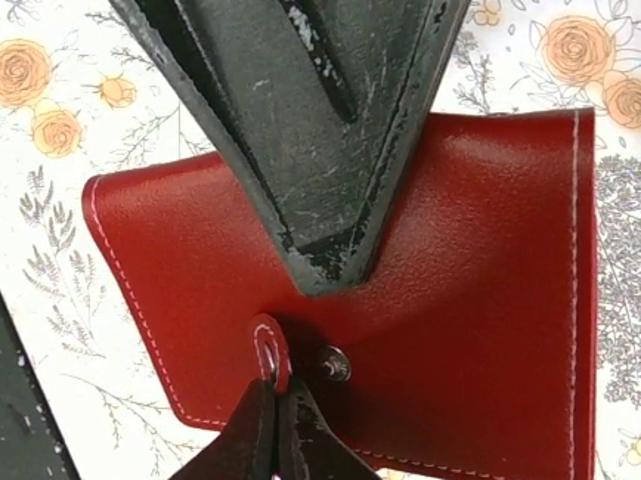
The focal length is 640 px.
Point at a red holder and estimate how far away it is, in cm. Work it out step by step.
Position in the image: (464, 330)
Edges: (133, 314), (595, 304)
Span in pixels = √((595 - 133)² + (314 - 304)²) = 462 px
Real span ≈ 9.7 cm
Depth = focal length · real span / span in pixels = 640 · 9.7 / 462 = 13.4 cm
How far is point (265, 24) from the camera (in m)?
0.103
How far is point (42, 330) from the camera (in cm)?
33.5
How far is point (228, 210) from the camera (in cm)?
12.9
